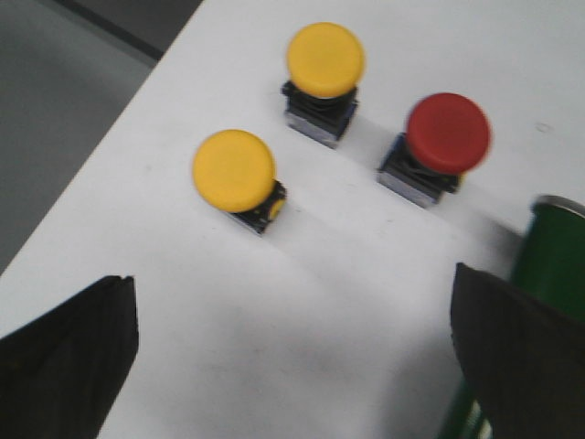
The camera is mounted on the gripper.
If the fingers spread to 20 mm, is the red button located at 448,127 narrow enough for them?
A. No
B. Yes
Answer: A.
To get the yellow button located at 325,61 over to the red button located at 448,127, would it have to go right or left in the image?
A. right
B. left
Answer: A.
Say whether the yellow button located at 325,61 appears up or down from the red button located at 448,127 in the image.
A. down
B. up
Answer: B.
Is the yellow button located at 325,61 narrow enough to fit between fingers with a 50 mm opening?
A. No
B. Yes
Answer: B.
